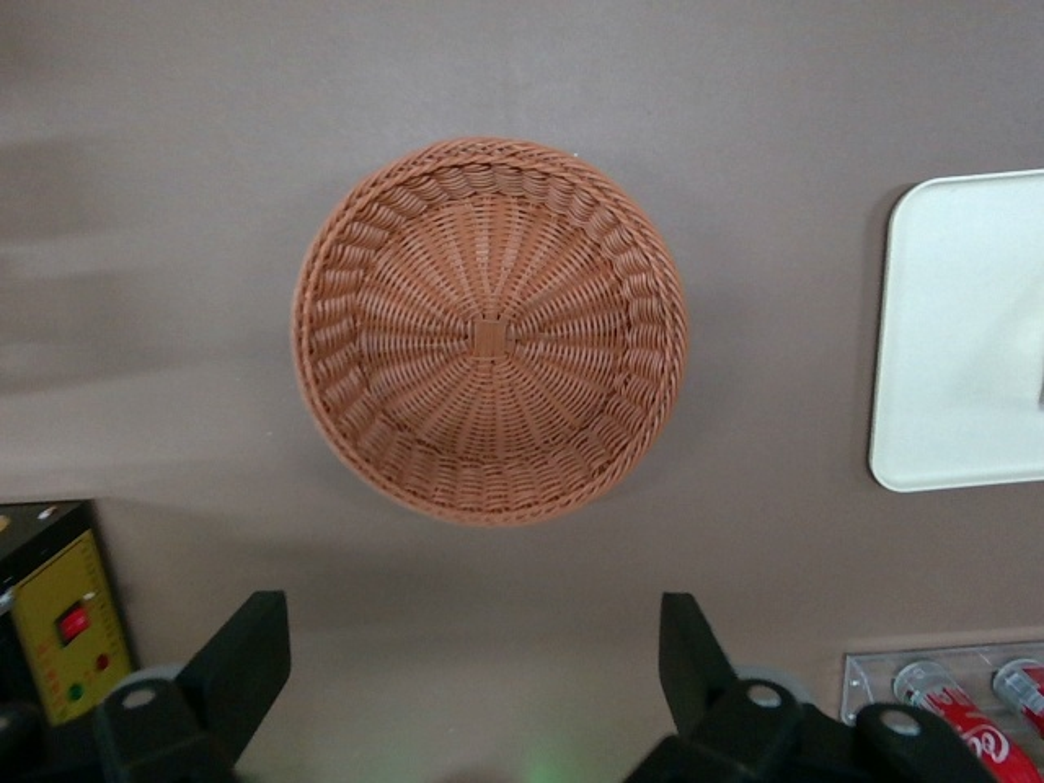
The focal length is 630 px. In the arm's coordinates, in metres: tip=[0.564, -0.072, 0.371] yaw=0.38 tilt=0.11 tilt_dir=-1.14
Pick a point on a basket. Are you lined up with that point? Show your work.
Basket: at (491, 333)
Spot straight below the gripper: (505, 344)
Error right in the picture ≈ -0.011 m
Error up in the picture ≈ 0.009 m
Picture right, in the arm's axes = (cos(yaw), sin(yaw)) = (cos(0.38), sin(0.38)) = (0.929, 0.371)
Picture up, in the arm's axes = (-sin(yaw), cos(yaw)) = (-0.371, 0.929)
Move = error right · picture right + error up · picture up = -0.011 · (0.929, 0.371) + 0.009 · (-0.371, 0.929) = (-0.014, 0.004) m
Goal = tip + move = (0.564, -0.072) + (-0.014, 0.004) = (0.550, -0.068) m
Length of the move = √((-0.014)² + 0.004²) = 0.015 m
Lined up (within 0.02 m)? 0.015 < 0.02, so yes
